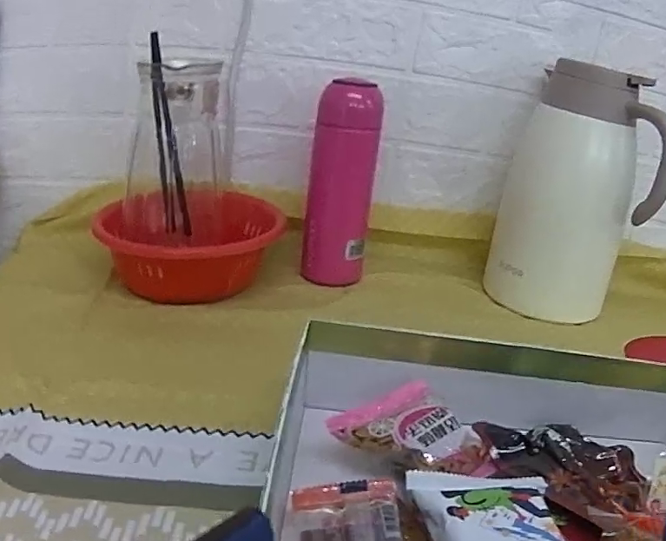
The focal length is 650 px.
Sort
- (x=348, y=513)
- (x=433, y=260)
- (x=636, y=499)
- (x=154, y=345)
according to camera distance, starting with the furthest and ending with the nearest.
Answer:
(x=433, y=260), (x=154, y=345), (x=636, y=499), (x=348, y=513)

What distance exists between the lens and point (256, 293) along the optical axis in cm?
60.4

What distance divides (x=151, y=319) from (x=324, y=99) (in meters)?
0.248

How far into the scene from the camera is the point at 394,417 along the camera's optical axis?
360mm

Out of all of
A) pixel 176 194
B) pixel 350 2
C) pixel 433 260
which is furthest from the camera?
pixel 433 260

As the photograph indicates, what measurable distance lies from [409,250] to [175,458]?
395mm

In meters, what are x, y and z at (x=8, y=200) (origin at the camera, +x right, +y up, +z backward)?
(-0.390, 0.093, -0.699)

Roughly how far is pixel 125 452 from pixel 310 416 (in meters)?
0.127

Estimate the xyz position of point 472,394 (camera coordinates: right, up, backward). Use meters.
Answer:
(0.093, -0.083, -0.419)

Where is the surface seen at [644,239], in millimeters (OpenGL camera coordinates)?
(367, 45, -708)

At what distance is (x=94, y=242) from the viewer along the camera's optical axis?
2.181 ft

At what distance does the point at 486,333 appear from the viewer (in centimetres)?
58.3

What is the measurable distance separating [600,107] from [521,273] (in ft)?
0.590

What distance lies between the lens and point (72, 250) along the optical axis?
64.3 centimetres

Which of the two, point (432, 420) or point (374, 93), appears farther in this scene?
point (374, 93)

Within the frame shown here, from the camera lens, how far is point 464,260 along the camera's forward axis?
701mm

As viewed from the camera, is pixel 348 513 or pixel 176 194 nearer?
pixel 348 513

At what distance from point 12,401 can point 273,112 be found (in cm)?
39.2

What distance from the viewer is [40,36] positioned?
2.066 feet

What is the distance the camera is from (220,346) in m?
0.508

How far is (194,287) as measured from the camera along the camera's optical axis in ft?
1.820

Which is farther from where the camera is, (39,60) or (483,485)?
(39,60)

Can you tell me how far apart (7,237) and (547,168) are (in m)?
0.613
